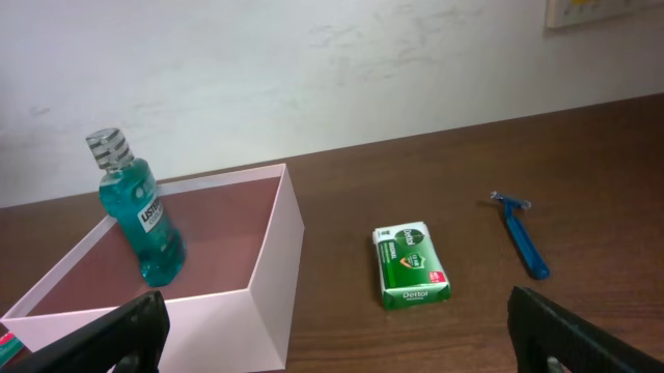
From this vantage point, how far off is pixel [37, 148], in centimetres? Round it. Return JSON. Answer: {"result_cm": 65}
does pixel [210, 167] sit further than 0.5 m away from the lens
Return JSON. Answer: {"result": true}
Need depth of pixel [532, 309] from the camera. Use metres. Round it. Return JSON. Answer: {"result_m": 0.08}
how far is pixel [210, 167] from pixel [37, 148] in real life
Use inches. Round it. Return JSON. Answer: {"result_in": 13}
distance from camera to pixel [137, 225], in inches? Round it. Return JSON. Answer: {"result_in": 13}
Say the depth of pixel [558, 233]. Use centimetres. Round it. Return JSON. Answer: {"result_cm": 34}
